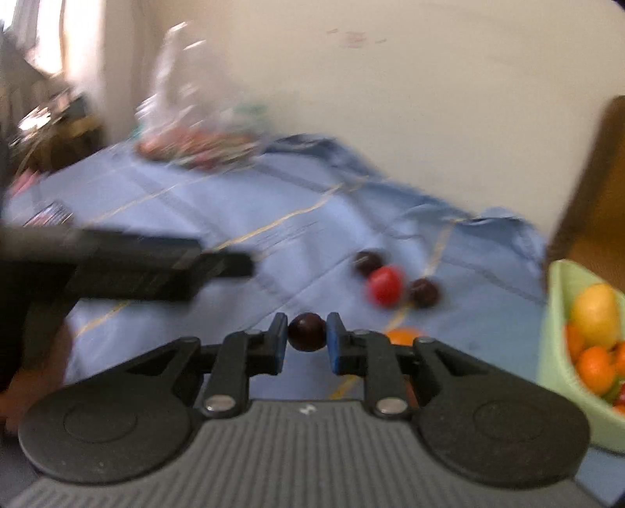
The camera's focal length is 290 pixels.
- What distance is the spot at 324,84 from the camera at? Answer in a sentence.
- The camera is 0.384 m from the spot at 324,84.
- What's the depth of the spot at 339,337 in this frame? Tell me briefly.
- 0.102 m.
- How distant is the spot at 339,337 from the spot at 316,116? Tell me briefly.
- Approximately 0.401 m.
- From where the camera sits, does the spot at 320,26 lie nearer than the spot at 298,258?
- No.
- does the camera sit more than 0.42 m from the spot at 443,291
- No.
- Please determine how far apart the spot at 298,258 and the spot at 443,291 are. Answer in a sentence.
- It's about 0.131 m.
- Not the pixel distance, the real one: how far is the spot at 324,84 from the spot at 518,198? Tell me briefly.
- Roughly 0.319 m.
